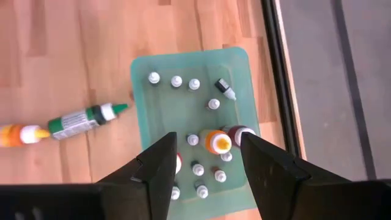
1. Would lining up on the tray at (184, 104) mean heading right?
No.
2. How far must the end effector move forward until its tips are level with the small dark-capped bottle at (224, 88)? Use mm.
About 256 millimetres.
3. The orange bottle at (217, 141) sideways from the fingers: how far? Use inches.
0.8 inches right.
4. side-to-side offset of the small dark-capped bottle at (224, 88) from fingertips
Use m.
0.043 metres right.
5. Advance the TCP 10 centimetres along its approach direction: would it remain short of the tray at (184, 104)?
Yes.
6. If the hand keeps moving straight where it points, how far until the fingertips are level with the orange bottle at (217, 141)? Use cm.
About 14.3 centimetres.
